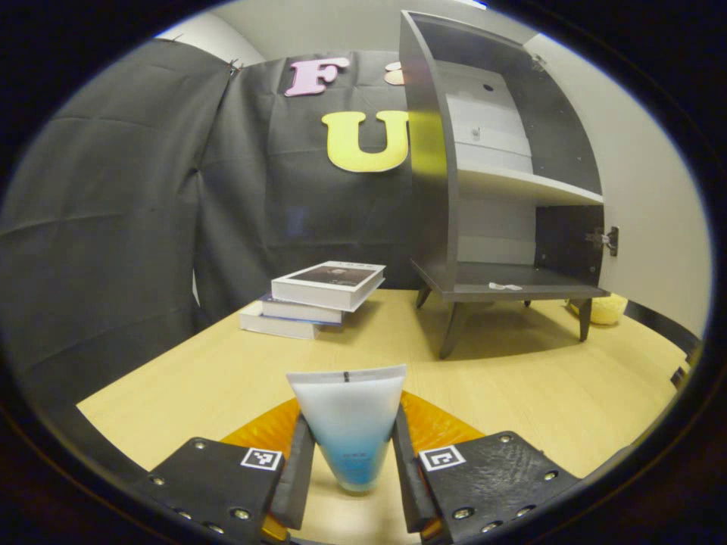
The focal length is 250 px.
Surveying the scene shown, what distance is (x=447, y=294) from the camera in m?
0.336

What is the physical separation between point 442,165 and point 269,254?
668mm

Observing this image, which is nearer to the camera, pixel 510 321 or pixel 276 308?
pixel 276 308

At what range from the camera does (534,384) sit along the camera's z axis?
26.5 cm

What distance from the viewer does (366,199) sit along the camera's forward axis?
784 mm

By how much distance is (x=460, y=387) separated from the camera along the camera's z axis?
0.293m

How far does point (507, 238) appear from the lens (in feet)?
1.894

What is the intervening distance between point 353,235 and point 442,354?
0.544m

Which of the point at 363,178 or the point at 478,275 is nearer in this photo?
the point at 478,275

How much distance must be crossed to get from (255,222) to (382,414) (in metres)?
0.837

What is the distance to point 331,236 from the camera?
2.633ft

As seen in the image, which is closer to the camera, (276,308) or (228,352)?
(228,352)

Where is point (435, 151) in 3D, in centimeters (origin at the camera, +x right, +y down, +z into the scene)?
(12.7, -23.7, 35.5)

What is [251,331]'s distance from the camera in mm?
445

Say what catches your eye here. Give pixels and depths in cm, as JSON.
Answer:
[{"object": "pale wooden table", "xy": [533, 386], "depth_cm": 26.2}, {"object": "translucent white-and-blue plastic squeeze tube", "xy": [350, 424], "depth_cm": 8.9}, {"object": "dark grey cabinet", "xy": [472, 174], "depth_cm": 32.7}]

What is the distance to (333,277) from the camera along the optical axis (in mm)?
481

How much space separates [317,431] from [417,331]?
0.423 metres

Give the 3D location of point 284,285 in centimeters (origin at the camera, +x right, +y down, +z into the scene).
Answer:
(-14.4, 2.7, 42.4)
